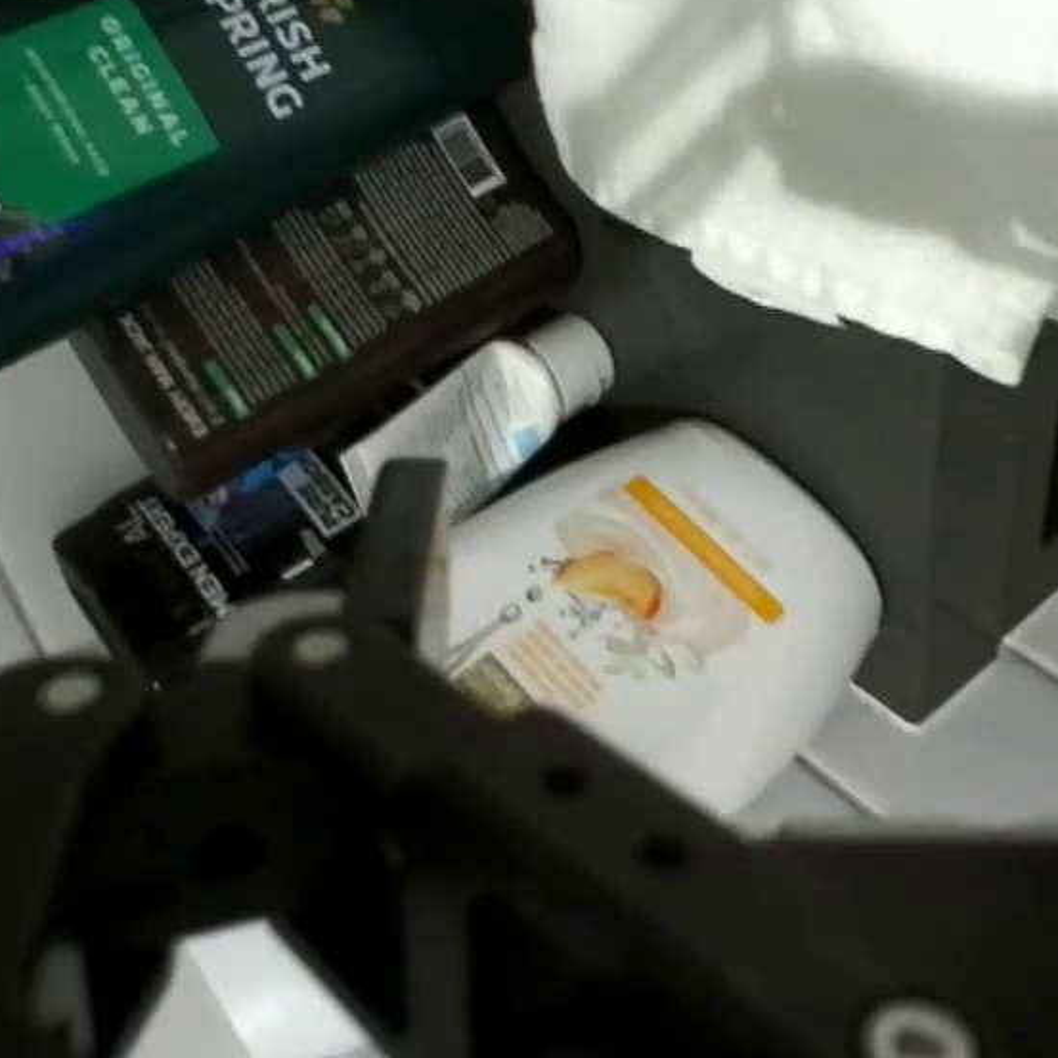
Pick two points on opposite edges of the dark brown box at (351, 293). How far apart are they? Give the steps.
True size ≈ 13.4 cm
Opposite edges: (126, 435), (522, 186)
Size in the image = √((522 − 126)² + (435 − 186)²) = 468 px
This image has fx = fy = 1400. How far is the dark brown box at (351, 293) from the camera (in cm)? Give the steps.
Depth = focal length × true size / size in the image = 1400 × 13.4 / 468 = 40.1 cm
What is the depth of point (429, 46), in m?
0.374
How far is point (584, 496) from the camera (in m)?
0.394
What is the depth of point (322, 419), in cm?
38.5
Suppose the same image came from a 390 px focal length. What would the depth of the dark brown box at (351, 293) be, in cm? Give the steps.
Depth = focal length × true size / size in the image = 390 × 13.4 / 468 = 11.2 cm
